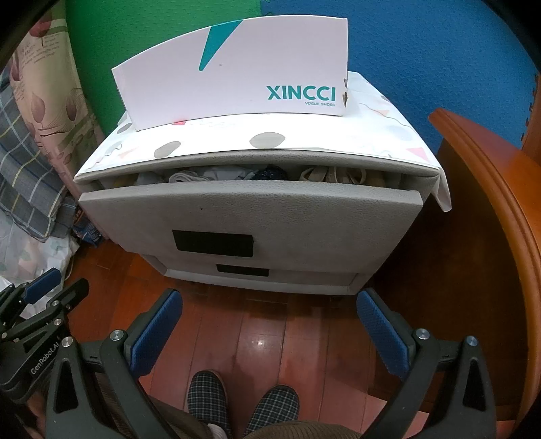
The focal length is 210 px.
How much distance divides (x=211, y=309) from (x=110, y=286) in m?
0.44

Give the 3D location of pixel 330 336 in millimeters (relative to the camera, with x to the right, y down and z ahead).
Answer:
(160, 284, 480)

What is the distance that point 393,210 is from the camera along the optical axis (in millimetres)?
169

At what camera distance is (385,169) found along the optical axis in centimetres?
16.5

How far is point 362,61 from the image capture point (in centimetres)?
35.8

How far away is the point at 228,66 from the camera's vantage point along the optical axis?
0.541ft

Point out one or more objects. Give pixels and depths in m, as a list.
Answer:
- white XINCCI shoe box (237,78): 0.175 m

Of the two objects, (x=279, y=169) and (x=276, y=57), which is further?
(x=279, y=169)

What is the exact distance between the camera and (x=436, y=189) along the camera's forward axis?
0.561 feet

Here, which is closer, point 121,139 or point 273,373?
point 121,139

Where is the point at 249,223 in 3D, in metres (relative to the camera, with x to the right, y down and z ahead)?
(-0.020, -0.006, 0.212)

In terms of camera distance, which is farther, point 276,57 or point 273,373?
point 273,373

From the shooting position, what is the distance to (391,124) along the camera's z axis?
0.19m

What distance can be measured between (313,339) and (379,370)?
0.677ft

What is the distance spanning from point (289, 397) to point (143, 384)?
43.9cm

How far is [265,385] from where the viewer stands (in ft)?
1.38

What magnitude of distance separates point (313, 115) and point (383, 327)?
0.685ft

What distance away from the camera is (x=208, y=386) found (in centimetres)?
37.2
